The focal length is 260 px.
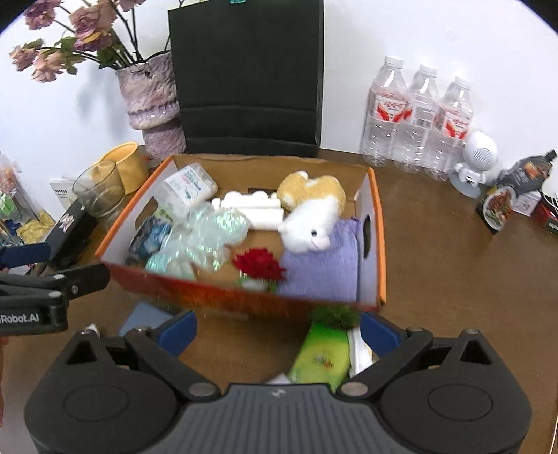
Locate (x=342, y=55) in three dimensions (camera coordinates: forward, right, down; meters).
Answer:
(0.363, 0.113, -0.357)

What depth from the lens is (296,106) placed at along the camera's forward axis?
1.200 ft

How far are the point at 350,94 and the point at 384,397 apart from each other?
51.8 centimetres

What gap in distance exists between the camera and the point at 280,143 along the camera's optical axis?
425 millimetres

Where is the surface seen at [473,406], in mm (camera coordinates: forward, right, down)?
(39, 45, 36)

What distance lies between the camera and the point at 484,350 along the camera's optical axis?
6.4 cm

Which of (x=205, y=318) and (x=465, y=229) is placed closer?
(x=205, y=318)

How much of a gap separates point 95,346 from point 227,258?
25.2 centimetres

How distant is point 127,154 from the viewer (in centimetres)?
45.5

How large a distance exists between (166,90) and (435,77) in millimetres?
507

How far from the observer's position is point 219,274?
0.312 metres

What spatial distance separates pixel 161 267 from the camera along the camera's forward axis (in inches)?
11.56

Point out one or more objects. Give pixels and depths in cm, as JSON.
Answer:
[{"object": "green packet", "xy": [323, 356], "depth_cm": 23.8}, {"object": "folded purple cloth", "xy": [321, 272], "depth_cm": 30.7}, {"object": "red fabric flower", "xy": [260, 265], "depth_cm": 28.4}, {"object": "dark blue packet", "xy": [148, 241], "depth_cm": 31.2}, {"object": "black paper bag", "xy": [248, 70], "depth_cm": 33.3}]

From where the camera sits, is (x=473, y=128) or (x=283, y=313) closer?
(x=283, y=313)

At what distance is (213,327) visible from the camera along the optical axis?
28.3 cm

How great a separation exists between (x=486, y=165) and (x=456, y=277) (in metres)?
0.265

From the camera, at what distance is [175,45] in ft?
1.006

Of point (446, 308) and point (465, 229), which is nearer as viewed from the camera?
point (446, 308)
